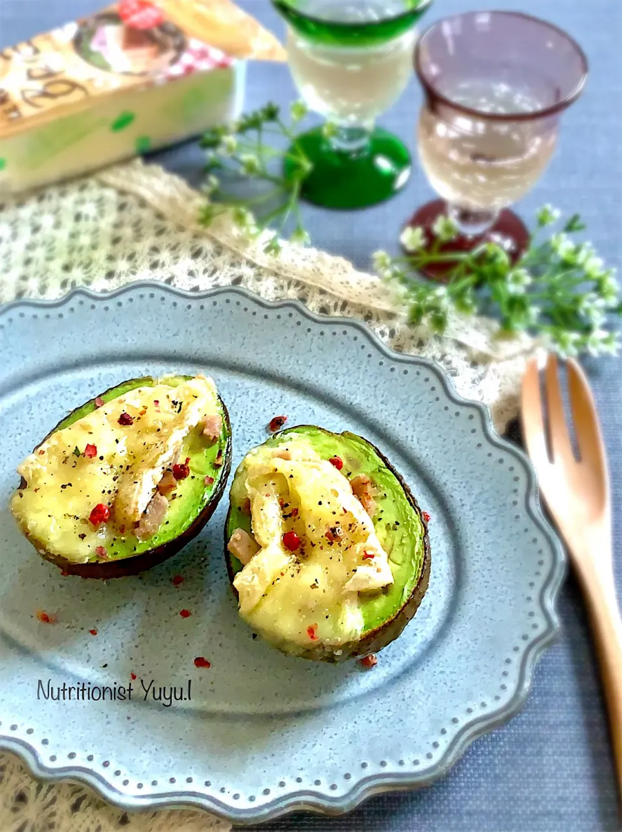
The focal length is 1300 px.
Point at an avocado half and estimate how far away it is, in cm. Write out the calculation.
Pixel: (387, 528)
Endpoints: (326, 430), (389, 641)
Apparent size = sqrt((389 - 326)^2 + (641 - 430)^2) = 220 px
Real size: about 7.8 cm
Depth = focal length * real size / apparent size = 1300 * 7.8 / 220 = 46.1 cm
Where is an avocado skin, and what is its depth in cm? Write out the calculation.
Pixel: (401, 614)
Endpoints: (349, 431), (367, 654)
Apparent size = sqrt((367 - 349)^2 + (654 - 431)^2) = 224 px
Real size: about 7.6 cm
Depth = focal length * real size / apparent size = 1300 * 7.6 / 224 = 44.1 cm
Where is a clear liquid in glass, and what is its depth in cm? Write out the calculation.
Pixel: (484, 144)
Endpoints: (422, 163), (556, 126)
Apparent size = sqrt((556 - 422)^2 + (163 - 126)^2) = 139 px
Real size: about 6.2 cm
Depth = focal length * real size / apparent size = 1300 * 6.2 / 139 = 58.0 cm
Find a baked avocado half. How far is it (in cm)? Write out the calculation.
Pixel: (324, 545)
Endpoints: (289, 428), (357, 655)
Apparent size = sqrt((357 - 289)^2 + (655 - 428)^2) = 237 px
Real size: about 8.2 cm
Depth = focal length * real size / apparent size = 1300 * 8.2 / 237 = 45.0 cm
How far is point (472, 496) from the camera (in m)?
0.49
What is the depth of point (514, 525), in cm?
48.4
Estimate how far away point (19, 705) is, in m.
0.45
